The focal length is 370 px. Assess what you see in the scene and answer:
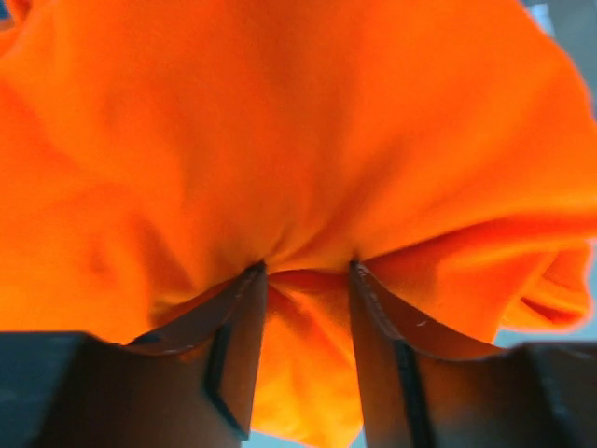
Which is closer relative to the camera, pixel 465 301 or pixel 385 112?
pixel 385 112

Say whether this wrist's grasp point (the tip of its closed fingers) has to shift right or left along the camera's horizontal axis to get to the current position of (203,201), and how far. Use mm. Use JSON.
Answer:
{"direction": "left", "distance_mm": 32}

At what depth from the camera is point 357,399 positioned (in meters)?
0.168

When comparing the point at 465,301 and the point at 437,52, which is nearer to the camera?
the point at 437,52

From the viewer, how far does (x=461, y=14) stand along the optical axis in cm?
10.1

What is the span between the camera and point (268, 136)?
0.356 ft

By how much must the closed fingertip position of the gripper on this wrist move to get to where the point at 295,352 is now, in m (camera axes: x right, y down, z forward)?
(-0.004, 0.034, 0.003)

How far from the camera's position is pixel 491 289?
0.458ft

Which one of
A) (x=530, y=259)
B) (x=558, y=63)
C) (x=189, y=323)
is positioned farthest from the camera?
(x=530, y=259)

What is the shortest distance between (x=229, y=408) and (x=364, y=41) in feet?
0.329

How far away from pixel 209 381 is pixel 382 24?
0.098m

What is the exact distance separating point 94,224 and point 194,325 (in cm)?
5.2

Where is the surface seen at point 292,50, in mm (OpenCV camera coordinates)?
(-3, -48, 99)

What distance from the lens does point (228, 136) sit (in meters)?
0.106

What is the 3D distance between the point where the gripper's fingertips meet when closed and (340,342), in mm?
34

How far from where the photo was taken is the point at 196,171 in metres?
0.108

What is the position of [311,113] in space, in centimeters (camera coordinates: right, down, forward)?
(0.2, -3.3, 10.8)

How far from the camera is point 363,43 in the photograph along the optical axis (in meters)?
0.101

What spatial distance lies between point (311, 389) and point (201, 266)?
80 mm

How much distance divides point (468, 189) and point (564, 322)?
8.6 centimetres

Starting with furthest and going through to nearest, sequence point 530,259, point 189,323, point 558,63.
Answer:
point 530,259, point 558,63, point 189,323

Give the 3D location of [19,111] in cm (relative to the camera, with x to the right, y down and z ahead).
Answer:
(-7.5, -3.0, 9.5)

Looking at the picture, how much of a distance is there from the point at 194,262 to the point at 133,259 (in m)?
0.019

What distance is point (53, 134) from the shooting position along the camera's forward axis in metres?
0.098

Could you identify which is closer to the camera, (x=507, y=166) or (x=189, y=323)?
(x=189, y=323)

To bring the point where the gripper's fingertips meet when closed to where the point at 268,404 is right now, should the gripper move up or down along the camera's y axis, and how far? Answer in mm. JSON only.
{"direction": "down", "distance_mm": 61}

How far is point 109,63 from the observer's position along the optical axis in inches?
3.61
